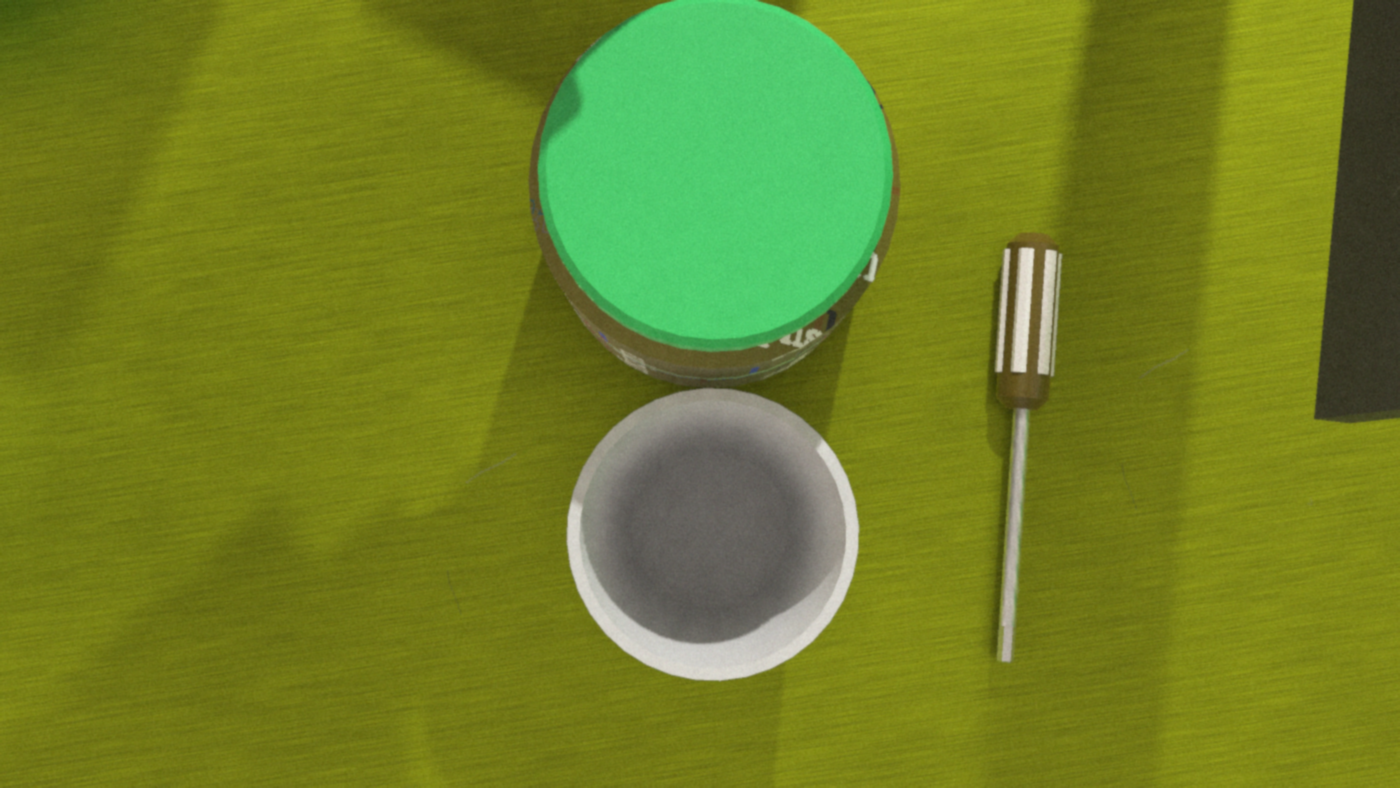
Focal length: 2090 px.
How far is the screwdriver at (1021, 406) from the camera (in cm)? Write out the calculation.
Physical size ≈ 12.0 cm
Edges: (1005, 661), (1033, 233)
Apparent size = sqrt((1033 - 1005)^2 + (661 - 233)^2) = 429 px
Depth = focal length * physical size / apparent size = 2090 * 12.0 / 429 = 58.5 cm
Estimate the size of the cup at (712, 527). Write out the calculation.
Physical size ≈ 7.1 cm
Edges: (712, 389), (712, 679)
Apparent size = 679 - 389 = 290 px
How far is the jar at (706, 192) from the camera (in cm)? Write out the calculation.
Physical size ≈ 8.8 cm
Edges: (581, 318), (845, 54)
Apparent size = sqrt((845 - 581)^2 + (318 - 54)^2) = 373 px
Depth = focal length * physical size / apparent size = 2090 * 8.8 / 373 = 49.3 cm
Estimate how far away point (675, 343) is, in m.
0.482
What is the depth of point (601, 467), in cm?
52.0
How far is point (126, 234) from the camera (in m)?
0.599
